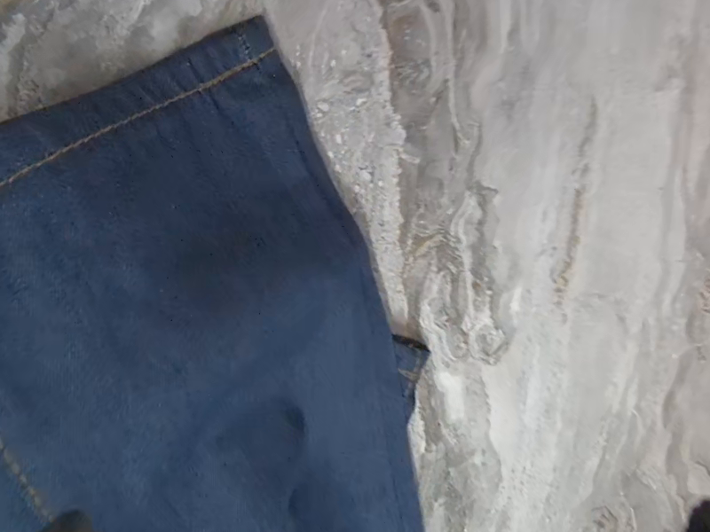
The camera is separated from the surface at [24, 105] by 212 millimetres.
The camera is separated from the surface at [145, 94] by 217 millimetres.
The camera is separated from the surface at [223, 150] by 236 millimetres.
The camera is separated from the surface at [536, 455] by 406 millimetres.
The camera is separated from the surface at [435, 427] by 353 millimetres.
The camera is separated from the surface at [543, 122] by 335 millimetres.
